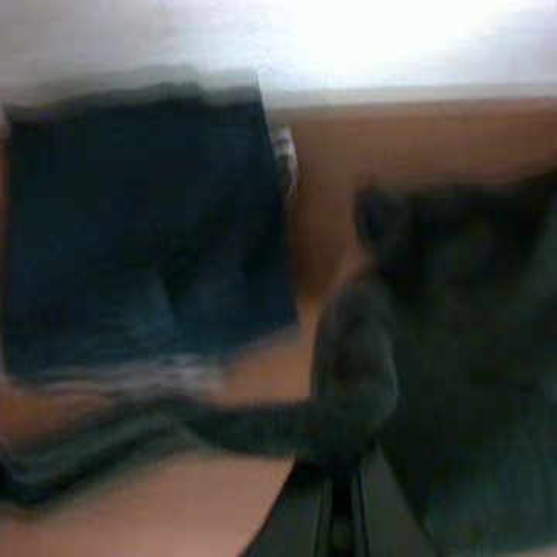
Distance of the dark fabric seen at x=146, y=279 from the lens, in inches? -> around 16.0 in
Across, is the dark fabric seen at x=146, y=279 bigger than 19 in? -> no
